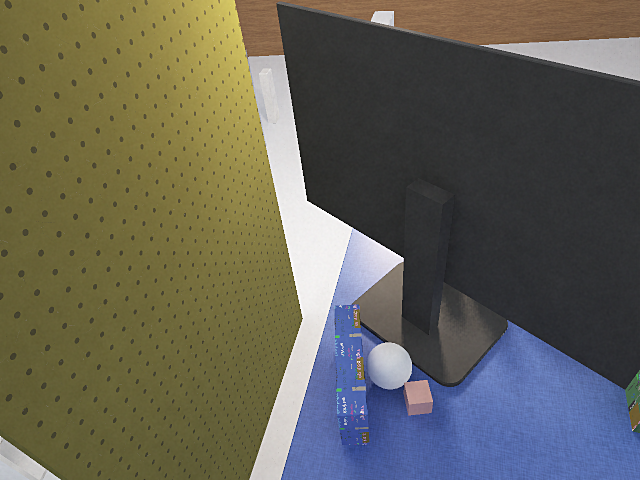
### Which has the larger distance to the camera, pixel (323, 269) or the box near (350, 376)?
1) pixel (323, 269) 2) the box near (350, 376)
1

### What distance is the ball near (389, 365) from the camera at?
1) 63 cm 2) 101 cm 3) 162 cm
1

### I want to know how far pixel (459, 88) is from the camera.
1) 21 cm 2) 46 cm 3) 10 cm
2

